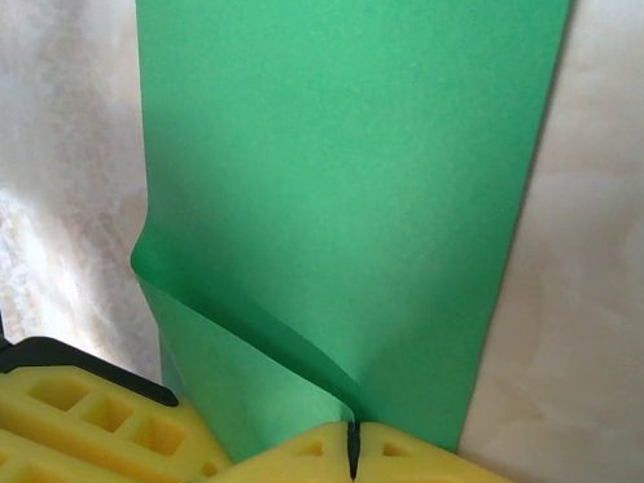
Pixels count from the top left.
line length the spot at pixel (432, 259) to the spot at pixel (607, 415) (inches):
1.2
Euclidean distance the spot at pixel (564, 162) to the spot at pixel (555, 40) (inches):
0.5
closer to camera (the spot at pixel (289, 71) vs the spot at pixel (564, 162)):
spot at pixel (564, 162)
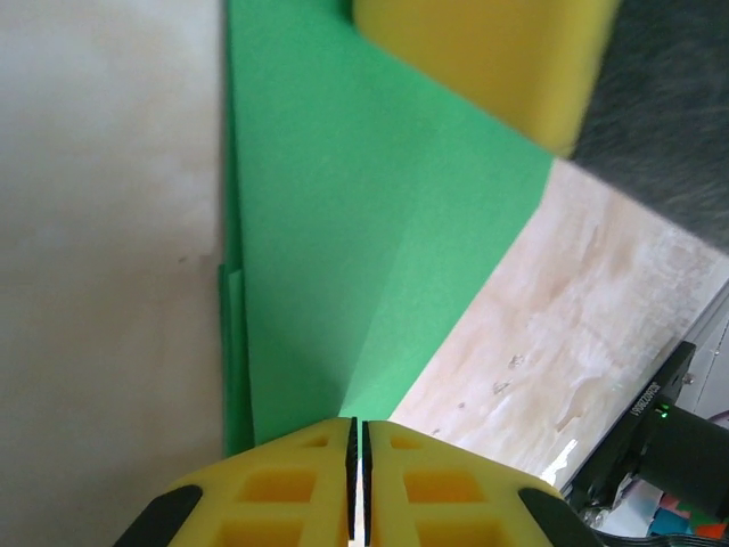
line length the spot at pixel (578, 196) to the spot at pixel (273, 380) (inches):
4.8
Euclidean distance the spot at pixel (457, 385) to the spot at pixel (111, 344) (inches):
4.0
closer to camera (the spot at pixel (273, 380) vs the spot at pixel (578, 196)):
spot at pixel (273, 380)
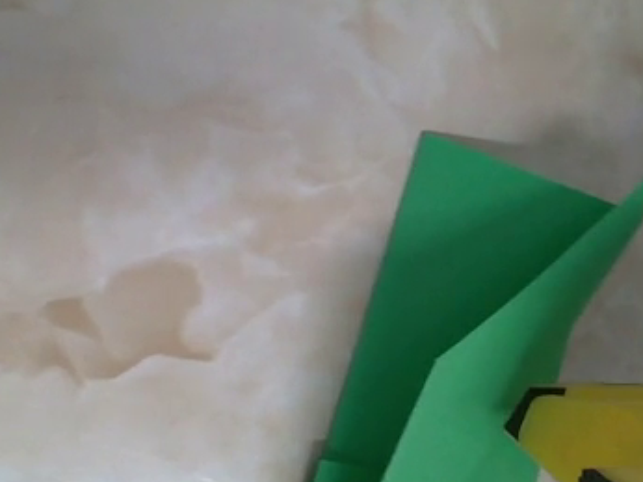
line length the spot at pixel (134, 254) to the spot at pixel (227, 289) (inches):
1.1
Euclidean distance the spot at pixel (551, 12) to the spot at pixel (450, 114) (inches):
2.3
closer to camera (the spot at pixel (435, 110) vs the spot at pixel (227, 289)):
spot at pixel (227, 289)
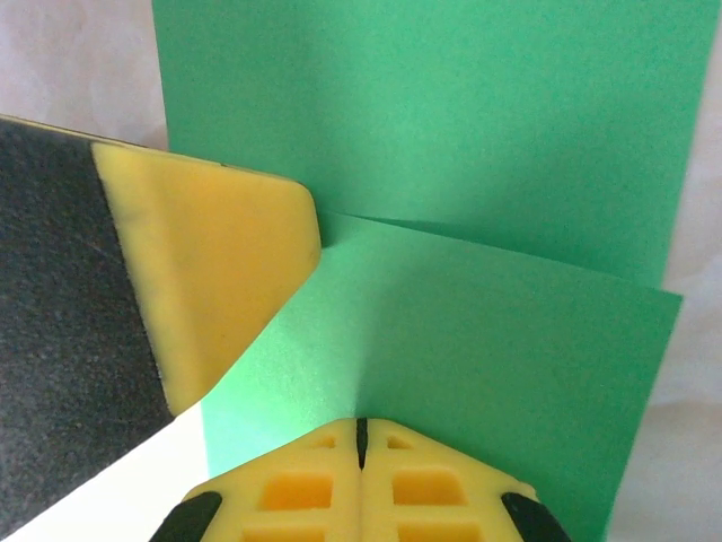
line length the spot at pixel (36, 97) to the spot at pixel (80, 524) (inches):
5.9
Euclidean distance the spot at pixel (296, 85) to the spot at pixel (465, 271) (inches):
1.8
closer to camera (the spot at pixel (649, 37) vs the spot at pixel (80, 524)):
spot at pixel (649, 37)
